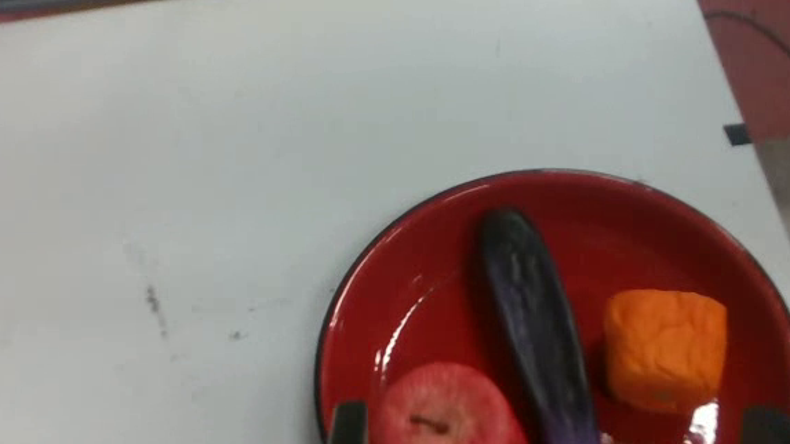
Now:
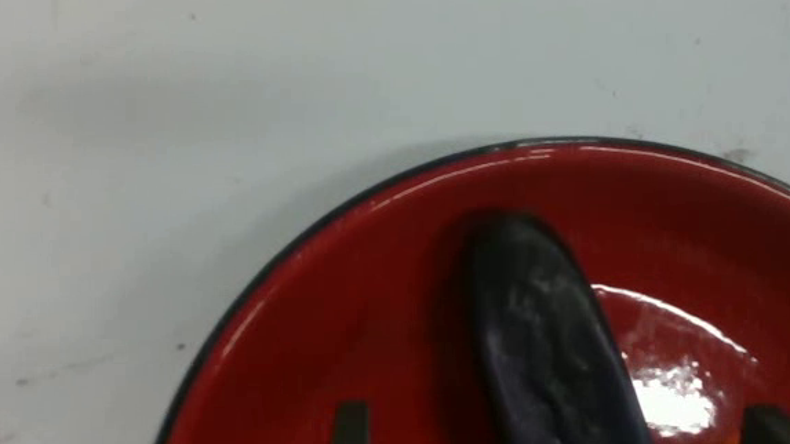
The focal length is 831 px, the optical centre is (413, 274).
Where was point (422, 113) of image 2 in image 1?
[460, 170]
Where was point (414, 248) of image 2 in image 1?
[453, 233]
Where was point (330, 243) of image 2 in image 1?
[407, 228]
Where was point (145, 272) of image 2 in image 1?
[311, 255]
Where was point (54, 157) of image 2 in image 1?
[263, 202]
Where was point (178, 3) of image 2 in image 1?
[326, 121]
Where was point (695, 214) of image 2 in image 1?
[606, 208]
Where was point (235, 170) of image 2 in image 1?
[357, 203]
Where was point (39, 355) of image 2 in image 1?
[258, 297]
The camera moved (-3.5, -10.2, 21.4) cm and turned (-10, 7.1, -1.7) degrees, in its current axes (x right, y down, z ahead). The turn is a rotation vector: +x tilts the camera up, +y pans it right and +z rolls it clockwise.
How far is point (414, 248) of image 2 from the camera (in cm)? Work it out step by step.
Match in image 1: (453, 233)
Lens distortion: small
With the camera's turn undone = (453, 233) rotated by (10, -7.1, 1.7) degrees = (353, 84)
Shift in y = 84 − 248 = -164 px
Pixels from centre = 84 − 274 = -190 px
Depth = (focal length × move down − pixels from centre × move ahead) ÷ shift = (831 × (-10.2) − (-190) × 21.4) ÷ (-164) = (-8476.2 − (-4066)) ÷ (-164) = -4410.2 ÷ (-164) = 26.9 cm
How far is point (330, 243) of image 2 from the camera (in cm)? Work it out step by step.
Match in image 1: (407, 228)
Lens distortion: small
With the camera's turn undone = (407, 228) rotated by (10, -7.1, 1.7) degrees = (305, 77)
Shift in y = 77 − 243 = -166 px
Pixels from centre = 77 − 274 = -197 px
Depth = (focal length × move down − pixels from centre × move ahead) ÷ shift = (831 × (-10.2) − (-197) × 21.4) ÷ (-166) = (-8476.2 − (-4215.8)) ÷ (-166) = -4260.4 ÷ (-166) = 25.7 cm
